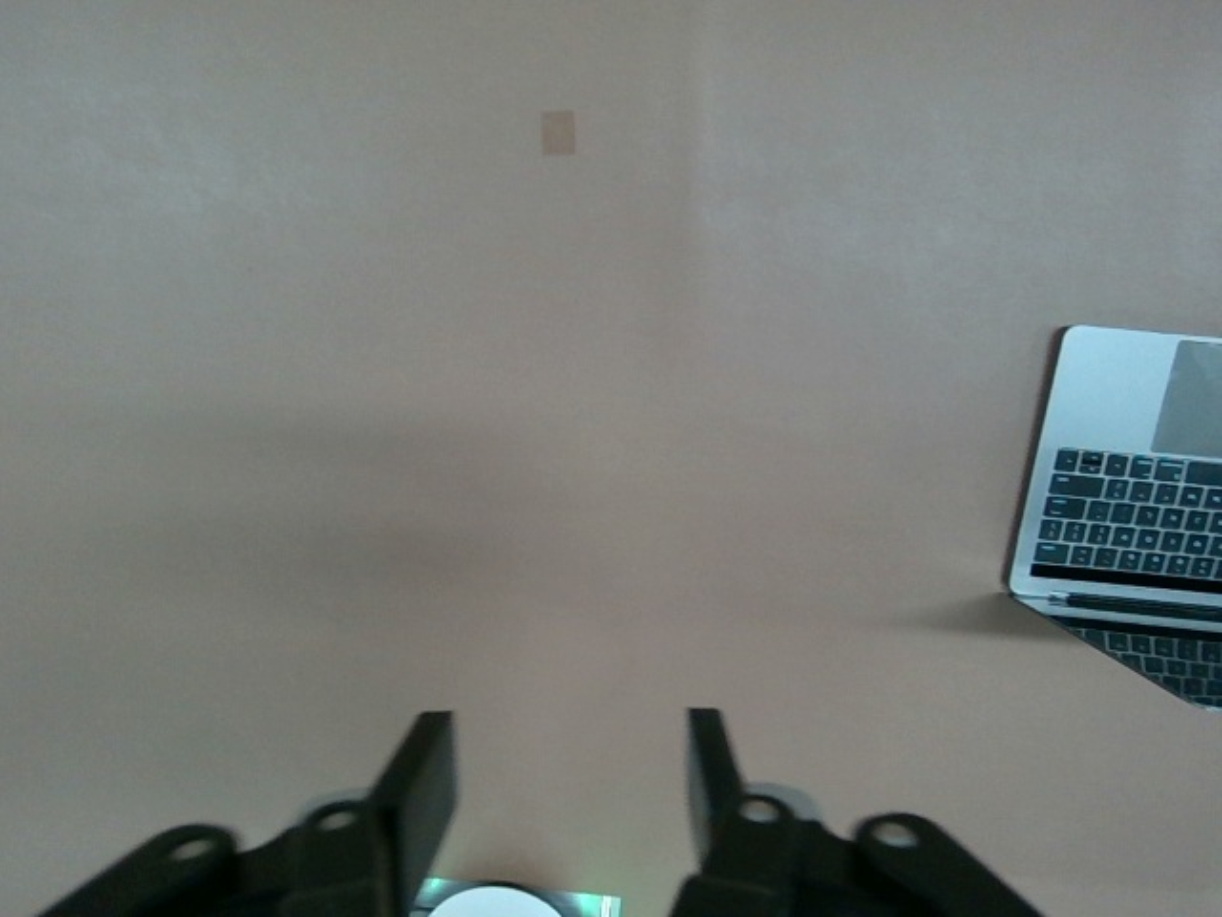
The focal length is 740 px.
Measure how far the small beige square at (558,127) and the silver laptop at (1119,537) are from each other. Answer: My estimate is 20.6in.
